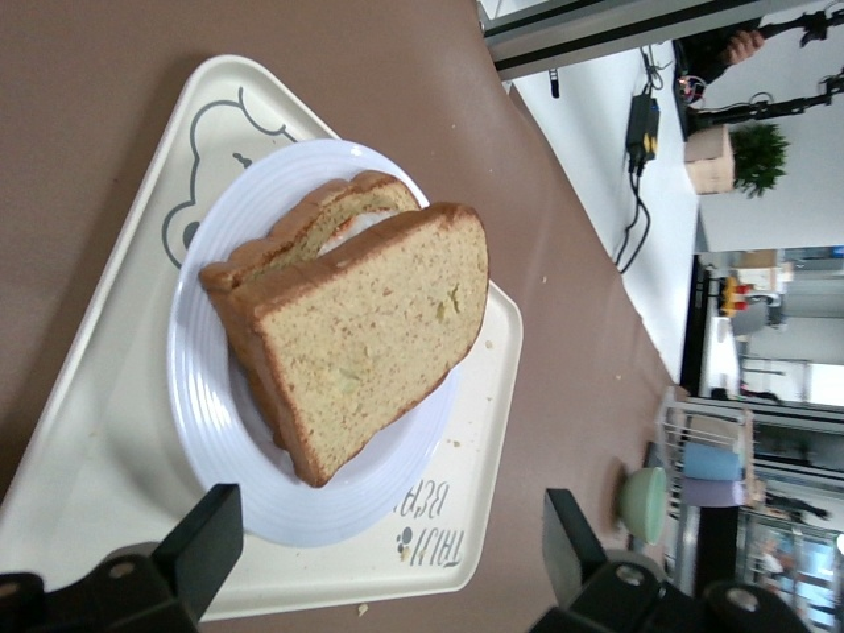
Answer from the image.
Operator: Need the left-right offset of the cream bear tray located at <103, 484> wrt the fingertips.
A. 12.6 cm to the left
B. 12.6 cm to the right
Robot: A. 12.6 cm to the left
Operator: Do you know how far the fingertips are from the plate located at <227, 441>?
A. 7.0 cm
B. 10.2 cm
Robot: B. 10.2 cm
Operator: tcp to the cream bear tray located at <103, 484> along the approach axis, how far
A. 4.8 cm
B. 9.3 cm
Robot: A. 4.8 cm
